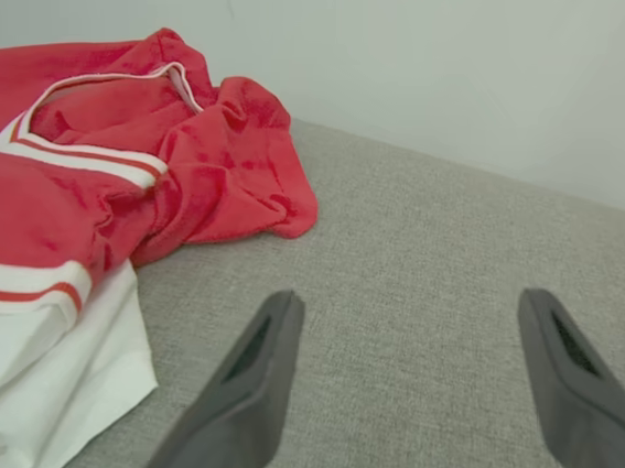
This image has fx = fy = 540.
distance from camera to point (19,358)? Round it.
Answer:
Looks like 0.17 m.
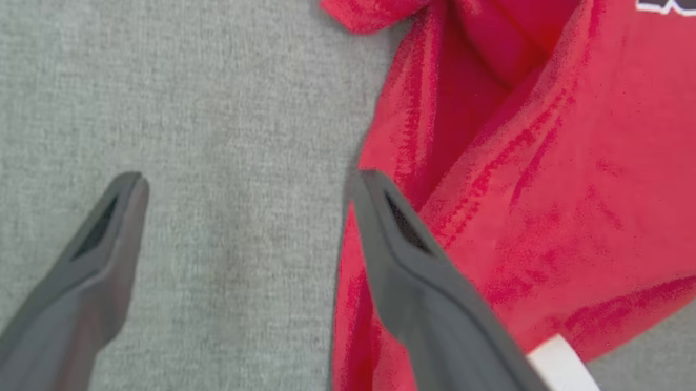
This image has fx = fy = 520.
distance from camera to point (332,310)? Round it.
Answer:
Looks like 0.15 m.
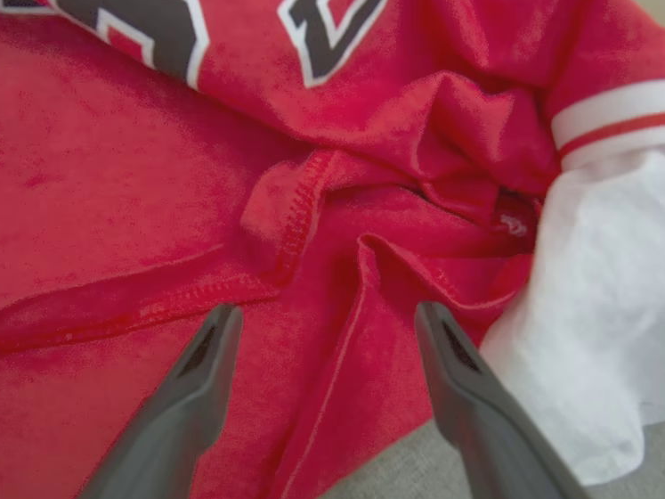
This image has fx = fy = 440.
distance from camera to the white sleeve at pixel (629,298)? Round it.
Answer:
Looks like 0.11 m.
